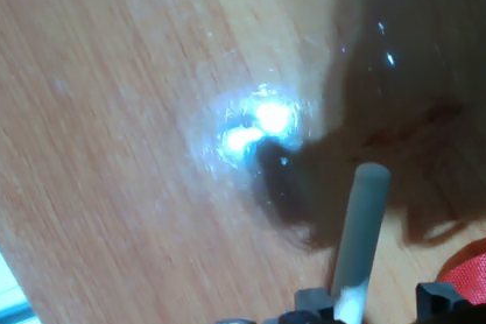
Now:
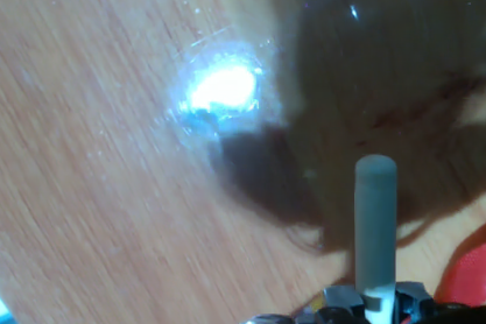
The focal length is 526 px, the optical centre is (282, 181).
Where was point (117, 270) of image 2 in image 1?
[125, 266]
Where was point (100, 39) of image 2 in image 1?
[125, 55]
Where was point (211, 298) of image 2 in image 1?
[209, 299]
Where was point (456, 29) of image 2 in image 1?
[442, 58]
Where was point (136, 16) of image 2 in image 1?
[157, 37]
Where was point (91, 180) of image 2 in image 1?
[108, 180]
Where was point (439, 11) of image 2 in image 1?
[427, 41]
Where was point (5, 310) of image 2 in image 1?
[23, 298]
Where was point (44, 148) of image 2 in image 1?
[70, 149]
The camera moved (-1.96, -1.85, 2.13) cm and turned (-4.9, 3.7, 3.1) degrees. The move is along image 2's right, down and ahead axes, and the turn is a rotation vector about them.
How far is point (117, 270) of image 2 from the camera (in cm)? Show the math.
Same point in image 1: (125, 266)
Lens distortion: small
Without the rotation = (125, 266) rotated by (4.9, -3.7, -3.1) degrees = (93, 231)
Parallax in y = 231 - 270 = -39 px
Pixels from centre = 231 - 181 = 50 px
Depth = (focal length * move down - pixels from centre * move ahead) / parallax = (526 * (-1.85) - 50 * 2.13) / (-39) = (-973.1 - 106.5) / (-39) = -1079.6 / (-39) = 27.7 cm
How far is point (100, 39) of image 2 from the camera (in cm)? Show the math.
Same point in image 1: (125, 55)
Lens distortion: small
Without the rotation = (125, 55) rotated by (4.9, -3.7, -3.1) degrees = (75, 13)
Parallax in y = 13 - 39 = -26 px
Pixels from centre = 13 - 181 = -168 px
Depth = (focal length * move down - pixels from centre * move ahead) / parallax = (526 * (-1.85) - (-168) * 2.13) / (-26) = (-973.1 - (-357.84)) / (-26) = -615.26 / (-26) = 23.7 cm
